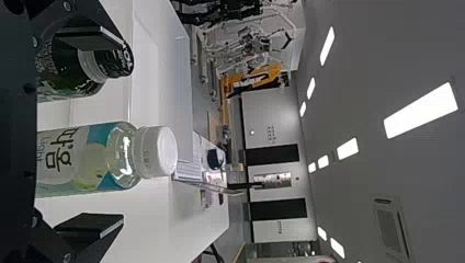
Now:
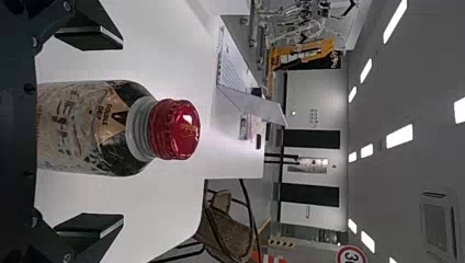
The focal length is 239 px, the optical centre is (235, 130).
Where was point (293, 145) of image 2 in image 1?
[256, 163]
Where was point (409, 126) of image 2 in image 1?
[353, 140]
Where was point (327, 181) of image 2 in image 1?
[293, 193]
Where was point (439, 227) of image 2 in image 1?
[391, 230]
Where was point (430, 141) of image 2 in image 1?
[372, 153]
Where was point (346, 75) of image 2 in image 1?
[294, 90]
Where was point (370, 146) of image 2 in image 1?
[325, 157]
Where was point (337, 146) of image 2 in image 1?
[296, 158]
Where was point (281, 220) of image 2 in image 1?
[255, 240]
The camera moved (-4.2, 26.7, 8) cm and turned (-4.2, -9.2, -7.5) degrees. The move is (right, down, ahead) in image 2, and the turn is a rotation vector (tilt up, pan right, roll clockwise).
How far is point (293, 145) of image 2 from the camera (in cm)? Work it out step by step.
Same point in image 1: (256, 163)
Lens distortion: small
Without the rotation = (256, 163) rotated by (4.2, 9.2, 7.5) degrees = (292, 151)
Disparity in y = 151 - 145 = 6 px, too small to triangulate
Depth by eye ~ 857.2 cm
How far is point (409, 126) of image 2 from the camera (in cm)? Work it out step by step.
Same point in image 1: (353, 140)
Lens distortion: small
Without the rotation = (353, 140) rotated by (4.2, 9.2, 7.5) degrees = (403, 142)
Disparity in y = 142 - 126 = 16 px
Pixels from centre = 142 - 130 = 12 px
Depth = (focal length * move down - pixels from centre * move ahead) / disparity = (239 * 26.7 - 12 * 8) / 16 = (6381.3 - 96) / 16 = 6285.3 / 16 = 392.8 cm
